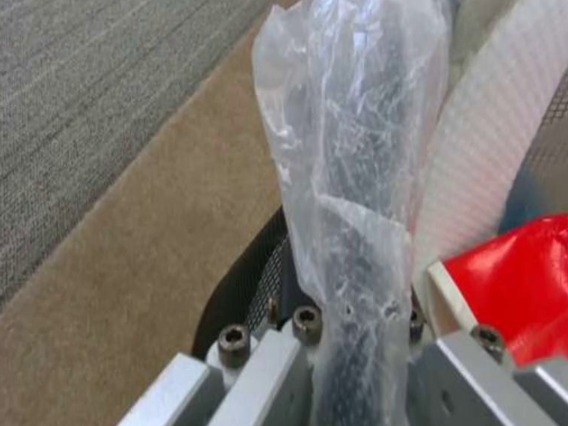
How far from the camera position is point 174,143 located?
55.9cm

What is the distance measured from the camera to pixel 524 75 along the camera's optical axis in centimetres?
11.4

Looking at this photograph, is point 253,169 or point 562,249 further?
point 253,169

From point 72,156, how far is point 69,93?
9.6cm

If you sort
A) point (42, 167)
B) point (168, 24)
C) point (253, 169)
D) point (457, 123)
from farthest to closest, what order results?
point (168, 24), point (253, 169), point (42, 167), point (457, 123)

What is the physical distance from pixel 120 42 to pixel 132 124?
0.149m

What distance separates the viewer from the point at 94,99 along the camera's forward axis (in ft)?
1.814

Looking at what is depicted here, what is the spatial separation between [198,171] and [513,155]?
1.532ft

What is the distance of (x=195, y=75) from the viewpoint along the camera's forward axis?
2.120 feet

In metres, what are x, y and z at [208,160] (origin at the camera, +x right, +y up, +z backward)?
(-0.114, 0.060, -0.562)

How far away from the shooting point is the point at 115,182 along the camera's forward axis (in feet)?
1.625

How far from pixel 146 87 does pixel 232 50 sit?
0.618 feet

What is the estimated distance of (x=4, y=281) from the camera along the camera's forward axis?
0.396 meters

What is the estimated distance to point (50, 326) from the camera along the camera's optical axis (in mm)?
387

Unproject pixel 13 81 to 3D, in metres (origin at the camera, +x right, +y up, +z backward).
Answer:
(-0.378, 0.138, -0.526)

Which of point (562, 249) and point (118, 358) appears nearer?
point (562, 249)

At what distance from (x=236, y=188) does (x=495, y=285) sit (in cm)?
45.1

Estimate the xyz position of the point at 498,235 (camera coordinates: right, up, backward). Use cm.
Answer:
(8.9, -0.7, -14.5)

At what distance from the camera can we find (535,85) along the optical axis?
0.118m

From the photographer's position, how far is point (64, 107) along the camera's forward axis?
53.0 cm

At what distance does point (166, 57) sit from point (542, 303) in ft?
2.104

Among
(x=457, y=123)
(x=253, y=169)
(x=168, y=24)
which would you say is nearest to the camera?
(x=457, y=123)
